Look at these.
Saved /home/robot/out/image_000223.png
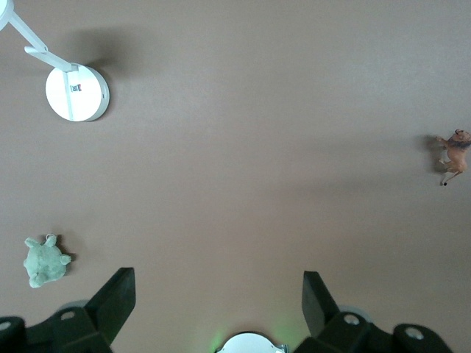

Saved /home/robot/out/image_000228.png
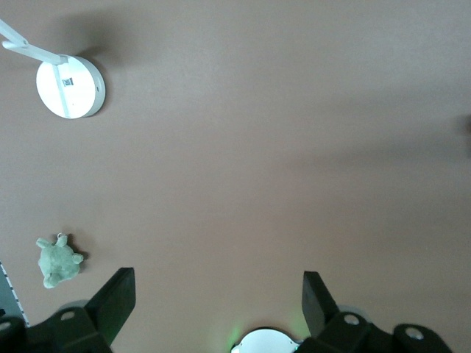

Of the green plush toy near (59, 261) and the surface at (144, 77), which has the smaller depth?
The surface at (144, 77).
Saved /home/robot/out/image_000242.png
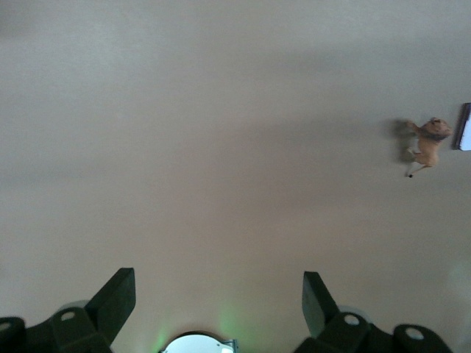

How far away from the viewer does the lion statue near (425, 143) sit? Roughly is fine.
About 468 mm.
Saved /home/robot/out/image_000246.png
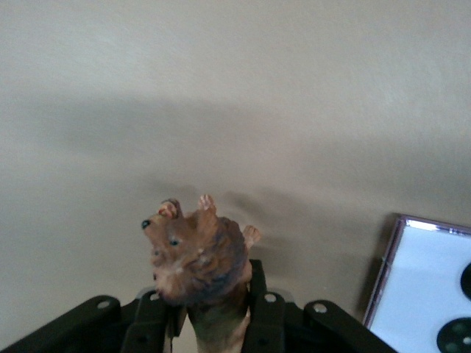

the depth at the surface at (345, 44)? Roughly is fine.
About 152 mm.
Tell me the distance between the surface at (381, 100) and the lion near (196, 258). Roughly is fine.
About 131 mm.
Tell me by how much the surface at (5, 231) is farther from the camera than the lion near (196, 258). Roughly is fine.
About 126 mm.
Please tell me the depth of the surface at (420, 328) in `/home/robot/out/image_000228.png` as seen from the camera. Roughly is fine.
About 98 mm.
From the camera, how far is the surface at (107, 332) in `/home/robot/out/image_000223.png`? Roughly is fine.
About 120 mm.
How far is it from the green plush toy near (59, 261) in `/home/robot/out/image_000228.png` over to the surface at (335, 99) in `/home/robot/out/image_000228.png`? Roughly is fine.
About 699 mm.
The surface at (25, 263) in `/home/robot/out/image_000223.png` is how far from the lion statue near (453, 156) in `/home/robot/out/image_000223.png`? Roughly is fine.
About 973 mm.
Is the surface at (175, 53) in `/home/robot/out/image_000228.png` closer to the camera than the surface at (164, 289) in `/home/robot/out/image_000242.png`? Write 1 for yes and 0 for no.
1
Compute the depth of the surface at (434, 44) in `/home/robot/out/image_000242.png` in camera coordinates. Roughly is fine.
About 450 mm.
